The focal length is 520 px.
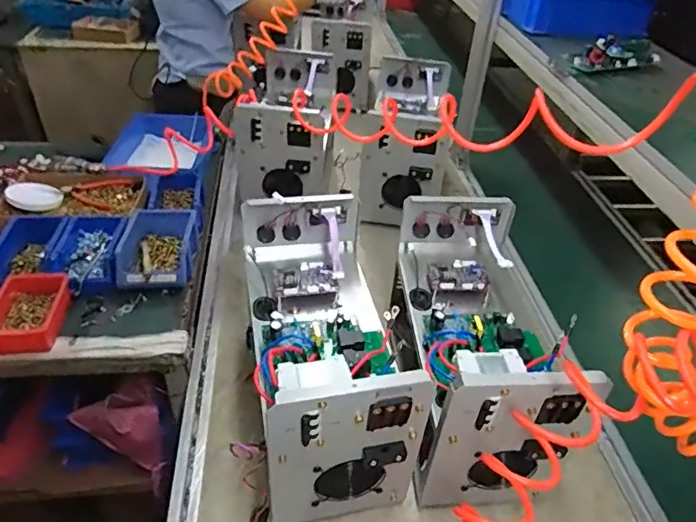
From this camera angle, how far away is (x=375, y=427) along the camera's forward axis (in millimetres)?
573

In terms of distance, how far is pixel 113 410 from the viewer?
3.145 ft

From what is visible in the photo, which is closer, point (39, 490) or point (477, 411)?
point (477, 411)

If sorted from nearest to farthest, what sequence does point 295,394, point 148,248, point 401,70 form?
point 295,394 → point 148,248 → point 401,70

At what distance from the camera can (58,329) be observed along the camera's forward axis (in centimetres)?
88.9

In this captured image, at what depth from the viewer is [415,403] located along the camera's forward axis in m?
0.565

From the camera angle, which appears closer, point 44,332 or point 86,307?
point 44,332

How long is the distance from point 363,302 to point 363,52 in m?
1.085

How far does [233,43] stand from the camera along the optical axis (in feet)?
5.162

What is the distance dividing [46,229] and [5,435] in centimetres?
46.9

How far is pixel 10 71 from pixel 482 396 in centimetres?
222.3

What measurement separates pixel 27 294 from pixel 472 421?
0.787 m

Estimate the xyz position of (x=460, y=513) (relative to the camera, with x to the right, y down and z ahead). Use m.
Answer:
(0.121, 0.269, 0.553)

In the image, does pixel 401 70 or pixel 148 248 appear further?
pixel 401 70

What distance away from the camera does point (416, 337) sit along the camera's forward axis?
0.732 meters

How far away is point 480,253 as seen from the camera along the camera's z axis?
0.884 m

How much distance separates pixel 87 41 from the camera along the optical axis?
2045 mm

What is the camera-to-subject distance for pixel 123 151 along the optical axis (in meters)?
1.296

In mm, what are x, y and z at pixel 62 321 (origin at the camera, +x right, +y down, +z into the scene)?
(-490, 104, 918)

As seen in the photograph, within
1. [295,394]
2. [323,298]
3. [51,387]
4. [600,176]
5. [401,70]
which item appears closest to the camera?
[295,394]

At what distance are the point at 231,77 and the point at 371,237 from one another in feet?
1.836

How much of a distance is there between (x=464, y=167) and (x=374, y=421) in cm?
105.3

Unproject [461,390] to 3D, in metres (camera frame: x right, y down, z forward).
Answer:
(0.120, 0.136, 0.548)
